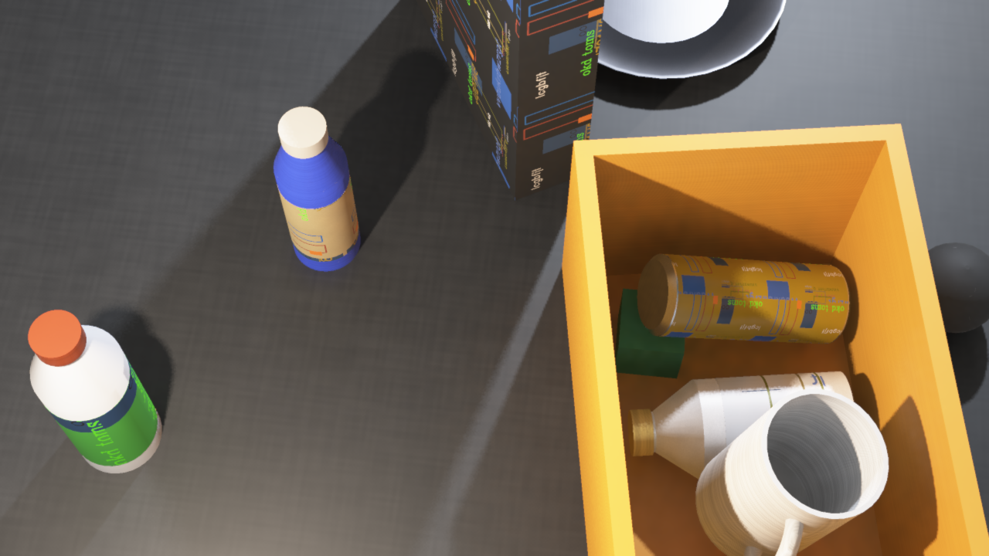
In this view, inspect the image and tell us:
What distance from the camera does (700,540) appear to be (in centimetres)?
96.1

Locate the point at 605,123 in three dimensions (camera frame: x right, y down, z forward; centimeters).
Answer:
(8.2, -11.5, 110.3)

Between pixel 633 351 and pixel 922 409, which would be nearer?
pixel 922 409

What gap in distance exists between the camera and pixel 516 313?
3.396ft

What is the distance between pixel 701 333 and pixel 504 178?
20.9cm

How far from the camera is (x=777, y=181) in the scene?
0.937 meters

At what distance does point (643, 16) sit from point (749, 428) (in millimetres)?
408

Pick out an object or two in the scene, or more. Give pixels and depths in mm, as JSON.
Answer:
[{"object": "can", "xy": [742, 300], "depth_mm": 945}]

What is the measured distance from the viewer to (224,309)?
103.6 cm

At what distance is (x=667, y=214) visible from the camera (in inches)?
38.09

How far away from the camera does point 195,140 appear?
3.597 feet

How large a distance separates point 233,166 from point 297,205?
141 mm

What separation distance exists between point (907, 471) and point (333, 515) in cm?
36.5

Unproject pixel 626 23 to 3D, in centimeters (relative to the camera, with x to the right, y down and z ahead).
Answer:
(10.1, -19.5, 113.8)

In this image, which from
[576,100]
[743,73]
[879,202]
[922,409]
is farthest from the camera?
[743,73]

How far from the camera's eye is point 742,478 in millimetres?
839

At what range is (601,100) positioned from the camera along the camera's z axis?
111.2cm

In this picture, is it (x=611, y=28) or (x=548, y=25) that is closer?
(x=548, y=25)
